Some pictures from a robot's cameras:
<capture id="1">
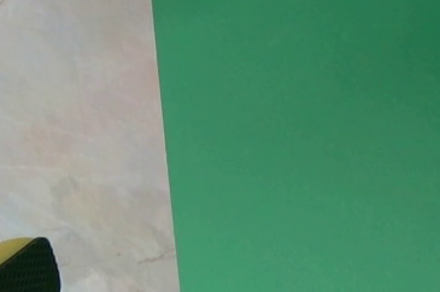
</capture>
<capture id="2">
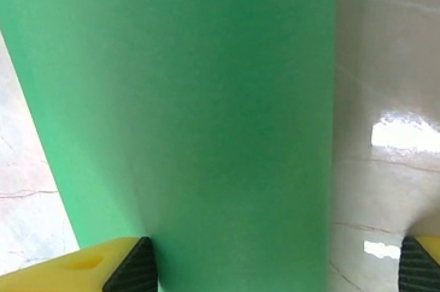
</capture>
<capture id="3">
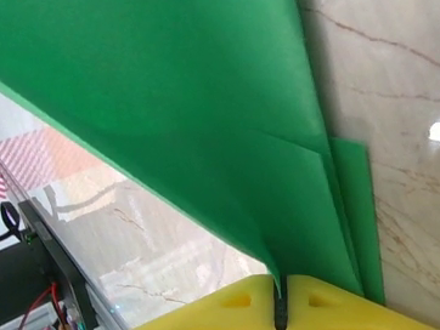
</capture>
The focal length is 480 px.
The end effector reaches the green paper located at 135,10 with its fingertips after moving 26 millimeters to the left, 53 millimeters up and 16 millimeters forward.
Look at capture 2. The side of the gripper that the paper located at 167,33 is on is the left.
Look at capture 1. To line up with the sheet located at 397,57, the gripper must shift right.
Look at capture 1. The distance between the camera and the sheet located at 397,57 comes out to 99 millimeters.
